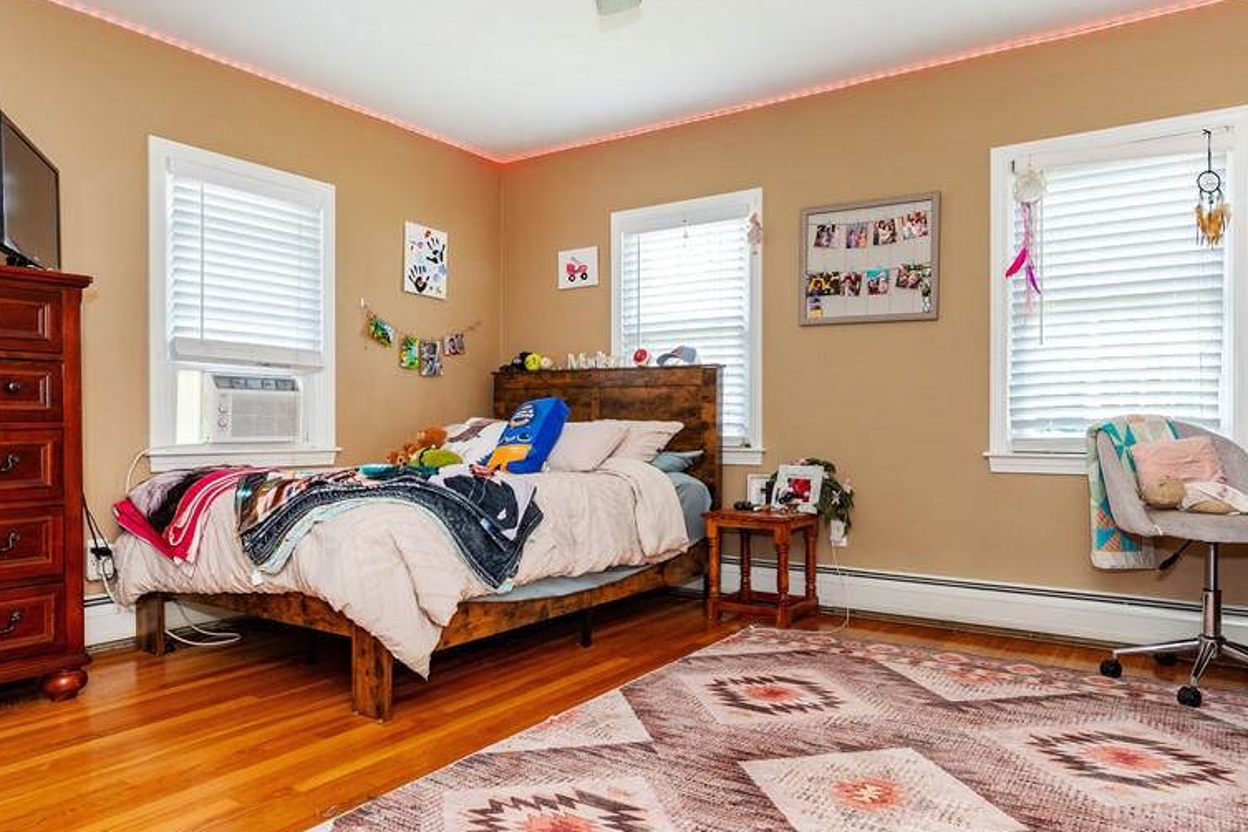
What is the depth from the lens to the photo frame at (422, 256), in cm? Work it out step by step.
Edges: (426, 225), (424, 297)
True size across the line of sight ≈ 37.6 cm
Size in the image = √((426 − 424)² + (297 − 225)²) = 72 px
Focal length ≈ 850 px
Depth = focal length × true size ÷ size in the image = 850 × 37.6 ÷ 72 = 443.9 cm
